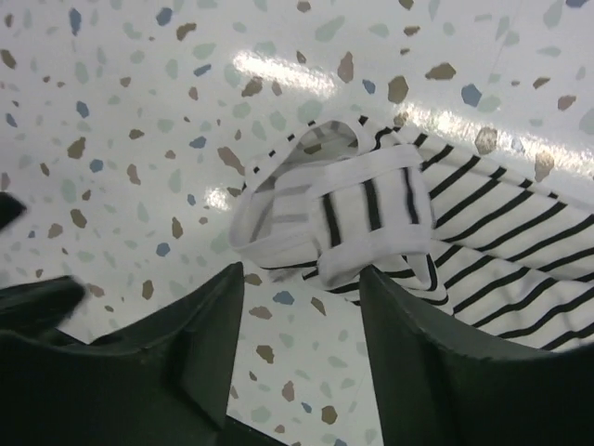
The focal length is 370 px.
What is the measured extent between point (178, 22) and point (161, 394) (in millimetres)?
308

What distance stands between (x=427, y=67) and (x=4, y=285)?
0.471m

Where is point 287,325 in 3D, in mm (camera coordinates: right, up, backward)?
(-15, -84, -316)

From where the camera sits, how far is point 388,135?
0.251m

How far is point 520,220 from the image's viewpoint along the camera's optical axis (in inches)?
9.69

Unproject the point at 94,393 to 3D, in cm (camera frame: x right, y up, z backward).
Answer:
(-2.9, -2.3, -5.0)

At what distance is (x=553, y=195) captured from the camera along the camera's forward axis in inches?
9.63

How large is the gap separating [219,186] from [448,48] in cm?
20.1

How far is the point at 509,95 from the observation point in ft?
0.797

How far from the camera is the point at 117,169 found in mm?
331

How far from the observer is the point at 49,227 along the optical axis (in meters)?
0.364

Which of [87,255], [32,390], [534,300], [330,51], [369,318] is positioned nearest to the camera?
[32,390]

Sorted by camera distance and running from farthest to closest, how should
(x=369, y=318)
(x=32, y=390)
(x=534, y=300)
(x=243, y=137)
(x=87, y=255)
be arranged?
(x=87, y=255) > (x=243, y=137) > (x=534, y=300) > (x=369, y=318) > (x=32, y=390)

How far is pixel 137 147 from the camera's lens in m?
0.322

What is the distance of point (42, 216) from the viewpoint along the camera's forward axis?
364 millimetres

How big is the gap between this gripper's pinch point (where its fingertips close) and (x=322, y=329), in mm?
174

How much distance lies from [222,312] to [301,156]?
19.4 cm

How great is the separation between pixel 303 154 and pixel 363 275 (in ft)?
0.511

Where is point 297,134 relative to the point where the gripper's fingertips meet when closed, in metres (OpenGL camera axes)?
(-0.004, 0.090, -0.131)

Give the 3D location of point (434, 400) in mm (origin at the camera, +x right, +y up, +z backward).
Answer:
(24, -32, -67)

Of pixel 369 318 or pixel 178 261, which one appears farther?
pixel 178 261

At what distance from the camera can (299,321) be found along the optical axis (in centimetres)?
31.3

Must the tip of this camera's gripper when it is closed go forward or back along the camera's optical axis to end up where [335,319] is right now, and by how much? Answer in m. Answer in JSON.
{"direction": "forward", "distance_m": 0.155}

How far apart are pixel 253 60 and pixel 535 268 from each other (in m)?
0.258

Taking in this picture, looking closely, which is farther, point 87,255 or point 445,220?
point 87,255

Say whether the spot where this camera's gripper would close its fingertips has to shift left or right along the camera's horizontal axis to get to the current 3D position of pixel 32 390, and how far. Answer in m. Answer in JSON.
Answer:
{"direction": "left", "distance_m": 0.028}

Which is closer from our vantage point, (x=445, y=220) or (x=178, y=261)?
(x=445, y=220)
